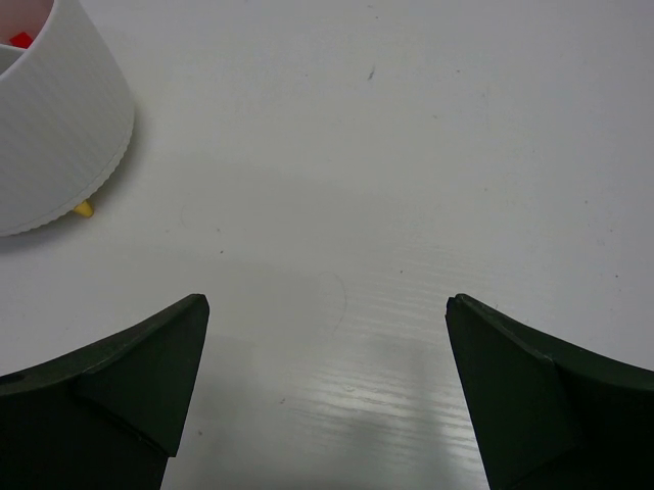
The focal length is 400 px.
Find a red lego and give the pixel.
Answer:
(20, 40)

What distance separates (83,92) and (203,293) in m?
0.117

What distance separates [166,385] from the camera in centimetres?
11.2

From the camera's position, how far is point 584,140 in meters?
0.250

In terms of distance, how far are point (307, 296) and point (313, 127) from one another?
11.8cm

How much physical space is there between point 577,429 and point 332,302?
0.147m

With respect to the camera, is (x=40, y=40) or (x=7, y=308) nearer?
(x=40, y=40)

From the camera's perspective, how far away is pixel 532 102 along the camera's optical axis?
26.5 centimetres

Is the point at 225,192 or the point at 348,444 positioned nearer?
the point at 348,444

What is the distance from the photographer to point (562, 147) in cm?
24.8

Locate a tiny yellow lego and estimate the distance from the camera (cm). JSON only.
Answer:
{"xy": [84, 209], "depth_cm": 23.5}

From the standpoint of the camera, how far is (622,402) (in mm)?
62

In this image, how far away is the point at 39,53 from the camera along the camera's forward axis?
0.171m

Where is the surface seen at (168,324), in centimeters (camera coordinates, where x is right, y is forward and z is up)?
(-4.8, 11.6, -2.2)

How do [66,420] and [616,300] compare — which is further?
[616,300]

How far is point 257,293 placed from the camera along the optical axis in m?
0.217

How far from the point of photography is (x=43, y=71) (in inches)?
6.90

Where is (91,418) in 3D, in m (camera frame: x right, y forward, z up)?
(-0.048, 0.078, -0.033)

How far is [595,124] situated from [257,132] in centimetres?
21.9
